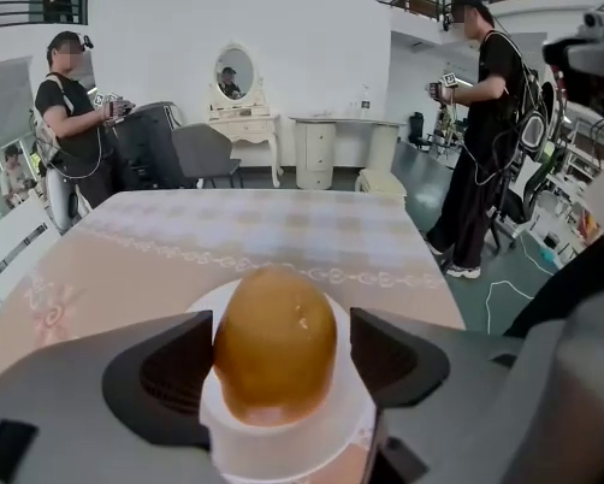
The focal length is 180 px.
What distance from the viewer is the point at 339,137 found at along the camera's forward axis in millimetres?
1983

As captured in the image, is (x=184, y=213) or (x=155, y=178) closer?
(x=184, y=213)

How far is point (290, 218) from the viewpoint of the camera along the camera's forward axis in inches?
9.99

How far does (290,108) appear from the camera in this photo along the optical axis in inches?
69.22

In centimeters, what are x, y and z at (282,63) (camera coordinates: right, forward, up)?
(-18.0, 140.5, 190.1)

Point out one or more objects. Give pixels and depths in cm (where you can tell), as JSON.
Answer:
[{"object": "dark shirt", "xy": [78, 98]}, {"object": "white dressing table", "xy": [246, 133], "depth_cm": 156.7}, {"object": "food", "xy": [274, 322]}, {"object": "small white plate", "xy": [262, 456]}, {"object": "oval mirror", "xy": [234, 75]}]

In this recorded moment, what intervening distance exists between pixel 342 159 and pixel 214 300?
239.9 cm

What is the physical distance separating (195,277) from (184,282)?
1.3 cm

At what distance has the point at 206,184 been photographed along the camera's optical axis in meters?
1.96

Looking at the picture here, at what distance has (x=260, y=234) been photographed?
0.751 ft

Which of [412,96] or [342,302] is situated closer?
[342,302]

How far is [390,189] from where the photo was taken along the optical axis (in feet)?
3.63

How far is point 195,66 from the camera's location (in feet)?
4.27

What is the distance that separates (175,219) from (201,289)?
16.0cm

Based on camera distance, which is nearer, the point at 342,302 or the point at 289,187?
the point at 342,302

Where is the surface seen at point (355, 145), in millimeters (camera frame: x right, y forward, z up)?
(688, 2052, 1201)

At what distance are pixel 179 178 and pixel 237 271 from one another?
6.925 ft

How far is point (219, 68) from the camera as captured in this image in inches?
53.48
